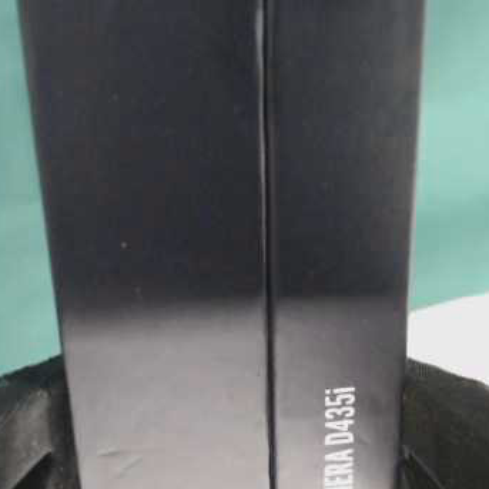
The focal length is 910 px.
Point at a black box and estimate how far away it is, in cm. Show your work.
Pixel: (235, 314)
Edge pixels: (60, 324), (407, 324)
Apparent span = 407 − 60 = 347 px
Actual span ≈ 5.0 cm
Depth = focal length × actual span / apparent span = 910 × 5.0 / 347 = 13.1 cm
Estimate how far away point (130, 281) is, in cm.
12.6
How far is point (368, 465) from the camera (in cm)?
14.1
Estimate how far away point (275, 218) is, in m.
0.125
